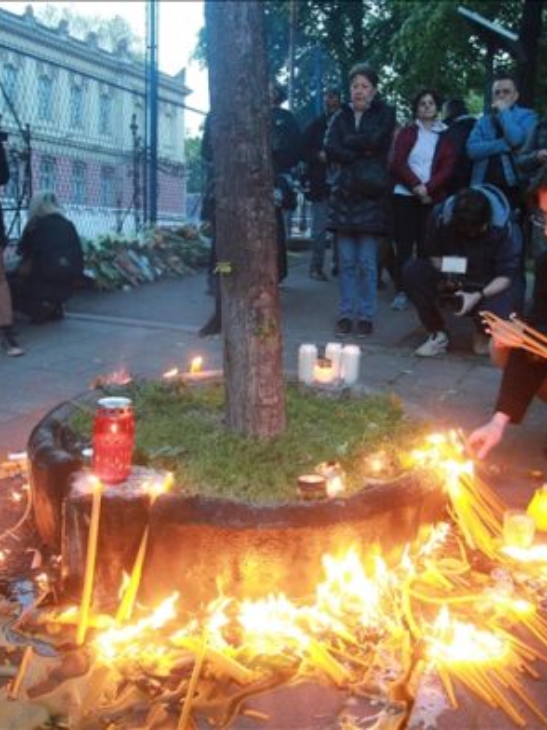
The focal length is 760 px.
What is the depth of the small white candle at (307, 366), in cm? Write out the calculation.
Edge pixels: (308, 343), (305, 384)
Actual size ≈ 20.8 cm
Size in the image = √((308 - 305)² + (384 - 343)²) = 41 px
Depth = focal length × actual size / size in the image = 760 × 20.8 / 41 = 385.6 cm
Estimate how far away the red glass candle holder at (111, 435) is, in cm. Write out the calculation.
Edge pixels: (113, 395), (113, 485)
Actual size ≈ 29.7 cm
Size in the image = 485 - 395 = 90 px
Depth = focal length × actual size / size in the image = 760 × 29.7 / 90 = 250.8 cm
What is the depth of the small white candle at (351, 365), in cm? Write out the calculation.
Edge pixels: (351, 344), (349, 386)
Actual size ≈ 21.7 cm
Size in the image = √((351 - 349)² + (386 - 344)²) = 42 px
Depth = focal length × actual size / size in the image = 760 × 21.7 / 42 = 392.7 cm
